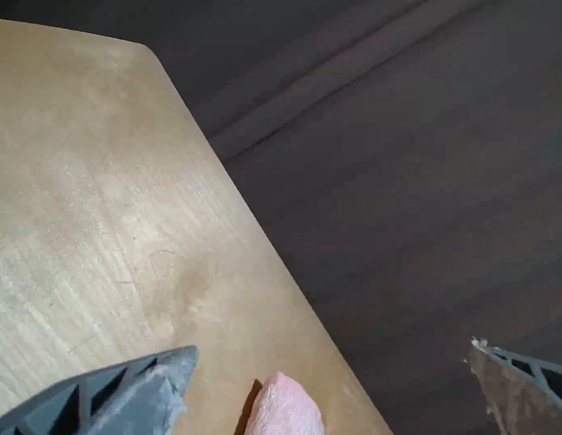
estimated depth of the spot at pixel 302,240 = 1080 millimetres.
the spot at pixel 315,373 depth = 435 millimetres.
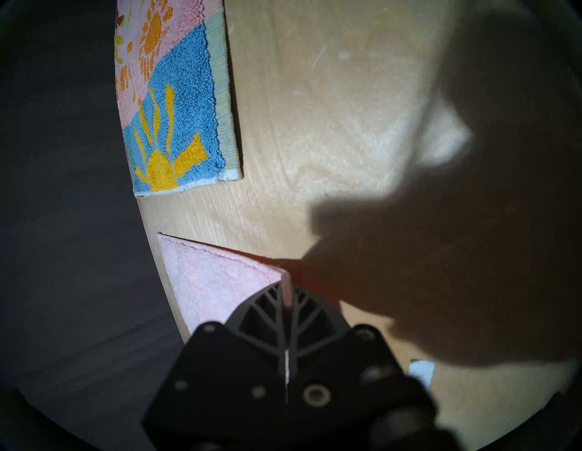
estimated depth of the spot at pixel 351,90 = 79 millimetres.
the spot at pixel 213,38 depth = 117 millimetres.
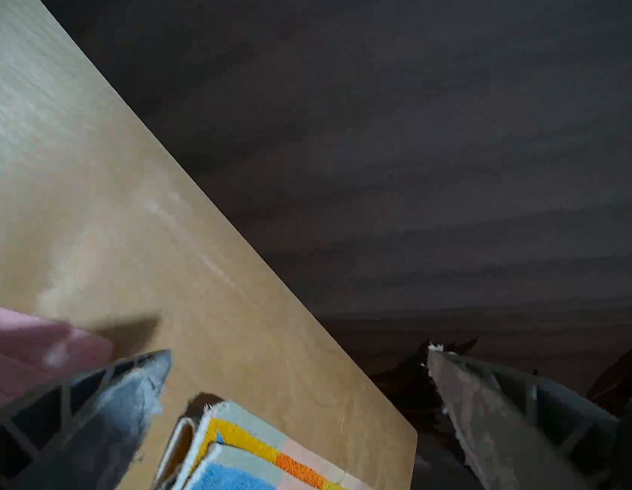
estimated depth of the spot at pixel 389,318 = 1373 millimetres.
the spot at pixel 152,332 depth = 250 millimetres.
